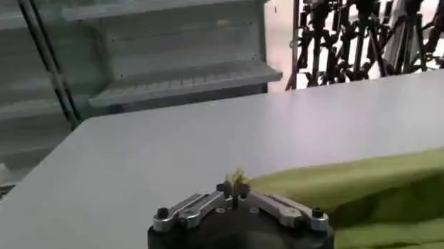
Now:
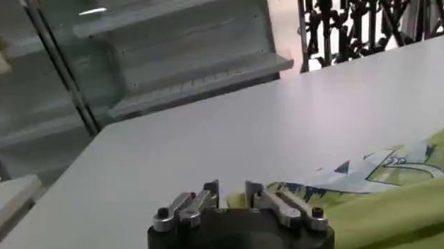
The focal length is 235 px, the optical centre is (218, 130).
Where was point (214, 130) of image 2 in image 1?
[200, 138]
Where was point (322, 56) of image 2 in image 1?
[310, 72]
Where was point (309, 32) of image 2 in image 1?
[300, 47]
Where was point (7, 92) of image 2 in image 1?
out of view
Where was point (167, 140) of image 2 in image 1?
[151, 142]
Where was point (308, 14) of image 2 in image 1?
[301, 30]
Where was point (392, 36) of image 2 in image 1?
[376, 62]
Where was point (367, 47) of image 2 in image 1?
[351, 69]
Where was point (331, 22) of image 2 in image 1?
[322, 41]
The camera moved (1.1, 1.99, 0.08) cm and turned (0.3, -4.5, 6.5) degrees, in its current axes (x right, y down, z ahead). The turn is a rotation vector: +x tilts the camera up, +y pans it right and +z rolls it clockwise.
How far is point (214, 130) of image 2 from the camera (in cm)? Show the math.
In image 1: (200, 138)
Lens distortion: small
With the camera's turn undone = (200, 138) rotated by (-0.3, 4.5, -6.5) degrees = (220, 140)
Parallax in y = 140 - 130 = 10 px
Pixels from centre = 140 - 130 = 10 px
Depth = (focal length · move down - pixels from centre · move ahead) / parallax = (235 · 1.99 - 10 · 0.08) / 10 = (467.65 - 0.8) / 10 = 466.85 / 10 = 46.7 cm
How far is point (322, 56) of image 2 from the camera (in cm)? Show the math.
In image 1: (310, 72)
Lens distortion: small
With the camera's turn undone = (310, 72) rotated by (-0.3, 4.5, -6.5) degrees = (324, 60)
Parallax in y = 60 - 56 = 4 px, too small to triangulate
Estimated depth ≈ 126.6 cm
